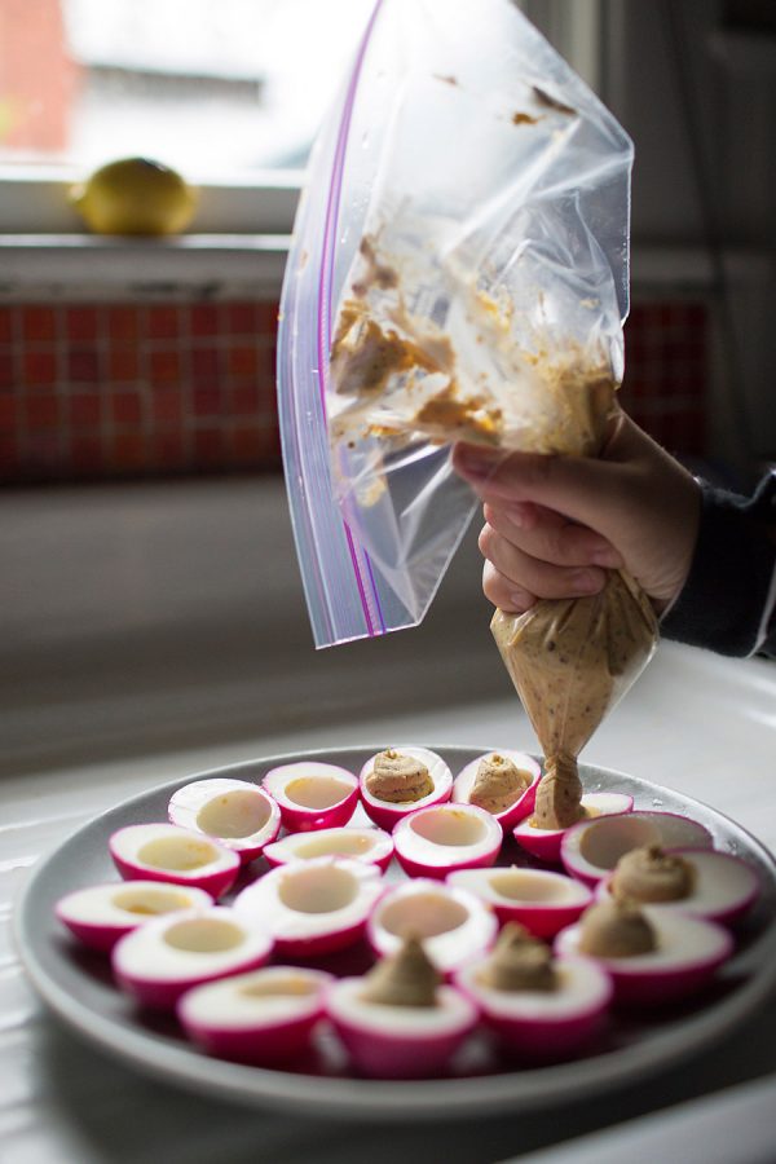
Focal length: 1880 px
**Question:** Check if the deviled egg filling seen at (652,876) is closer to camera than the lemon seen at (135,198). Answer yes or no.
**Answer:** yes

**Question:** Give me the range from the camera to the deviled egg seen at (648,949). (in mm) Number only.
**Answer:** 606

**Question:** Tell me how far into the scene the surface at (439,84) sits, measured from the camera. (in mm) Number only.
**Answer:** 691

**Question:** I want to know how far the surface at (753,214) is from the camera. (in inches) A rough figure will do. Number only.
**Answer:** 54

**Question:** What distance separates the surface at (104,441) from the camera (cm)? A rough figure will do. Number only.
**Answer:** 115

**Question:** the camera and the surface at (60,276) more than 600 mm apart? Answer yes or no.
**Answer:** yes

